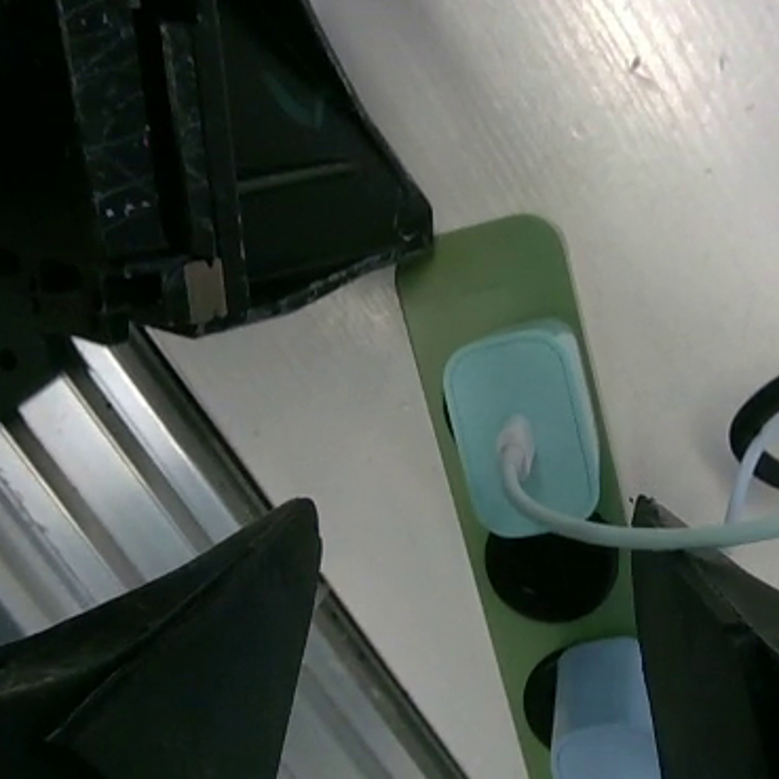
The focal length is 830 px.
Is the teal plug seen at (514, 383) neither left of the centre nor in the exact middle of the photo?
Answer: yes
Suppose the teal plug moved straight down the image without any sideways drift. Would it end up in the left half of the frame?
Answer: no
